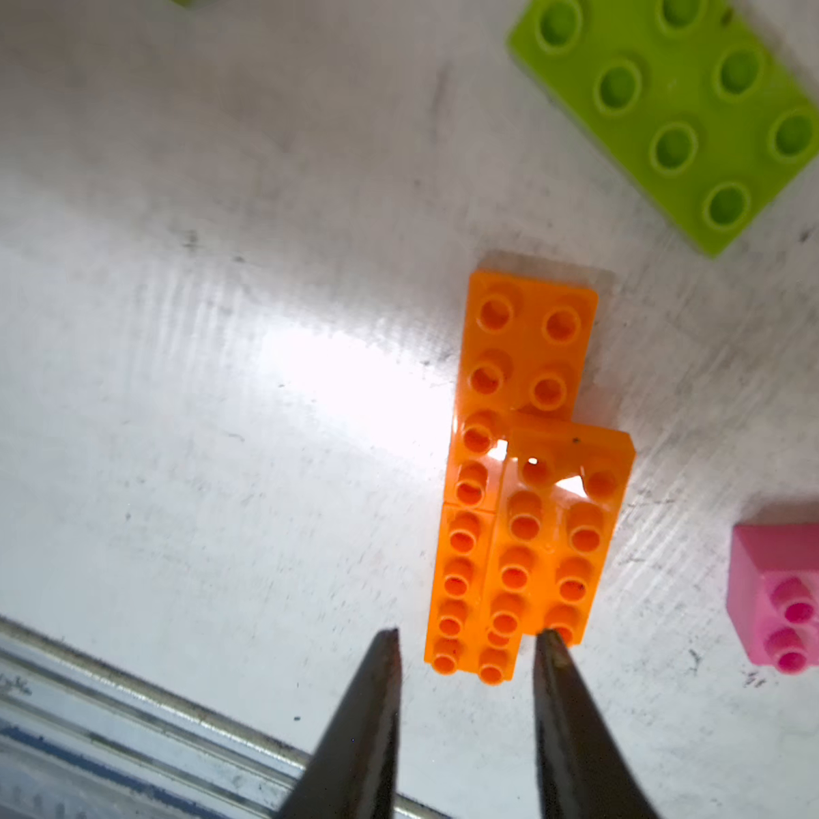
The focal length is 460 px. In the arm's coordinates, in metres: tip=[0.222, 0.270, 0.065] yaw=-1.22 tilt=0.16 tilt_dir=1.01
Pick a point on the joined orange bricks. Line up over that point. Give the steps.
Joined orange bricks: pixel (526, 510)
Spot straight below the gripper: (483, 549)
Gap right in the image ~ 0.012 m
Gap up in the image ~ 0.016 m
Image right, in the arm's axes = (cos(yaw), sin(yaw)) = (cos(-1.22), sin(-1.22)) = (0.344, -0.939)
Image up, in the arm's axes = (-sin(yaw), cos(yaw)) = (0.939, 0.344)
Move = gap right * image right + gap up * image up = 0.012 * (0.344, -0.939) + 0.016 * (0.939, 0.344) = (0.019, -0.006) m
Goal = tip + move = (0.222, 0.270) + (0.019, -0.006) = (0.241, 0.264) m
Length of the move = sqrt(0.019**2 + (-0.006)**2) = 0.01992 m
Lined up already (within 0.02 m)? 0.01992 < 0.02, so yes
